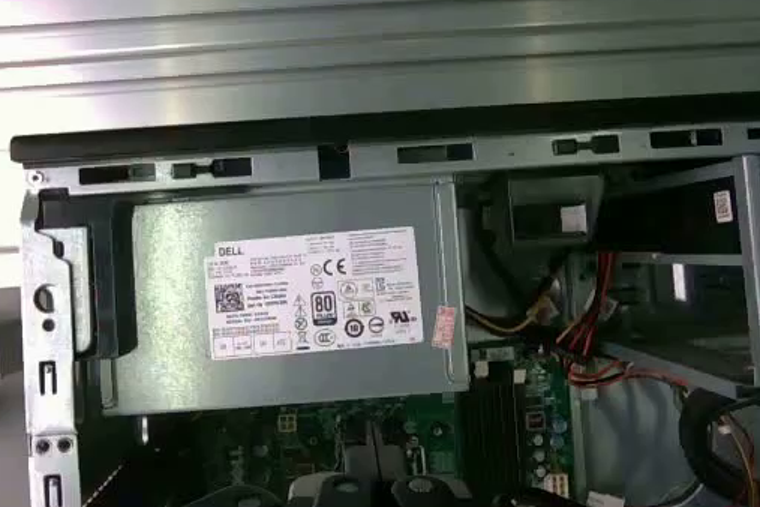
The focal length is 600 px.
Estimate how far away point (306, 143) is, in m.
0.207
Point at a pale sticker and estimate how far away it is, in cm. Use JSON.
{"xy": [329, 291], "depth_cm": 21.6}
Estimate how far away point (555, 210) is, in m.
0.223
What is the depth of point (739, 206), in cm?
21.9
